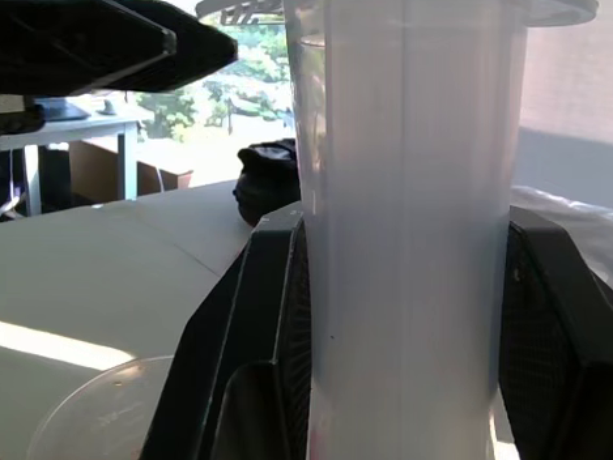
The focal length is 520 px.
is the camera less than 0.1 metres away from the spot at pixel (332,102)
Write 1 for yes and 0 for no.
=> 1
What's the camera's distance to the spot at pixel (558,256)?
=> 0.071 metres, roughly.
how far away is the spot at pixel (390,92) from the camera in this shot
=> It's about 0.070 metres away.
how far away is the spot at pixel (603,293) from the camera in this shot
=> I'd say 0.064 metres.
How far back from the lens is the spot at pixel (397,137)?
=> Approximately 0.072 metres.
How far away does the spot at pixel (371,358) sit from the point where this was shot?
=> 0.085 metres from the camera.
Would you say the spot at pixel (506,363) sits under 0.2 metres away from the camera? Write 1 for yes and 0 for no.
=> 1
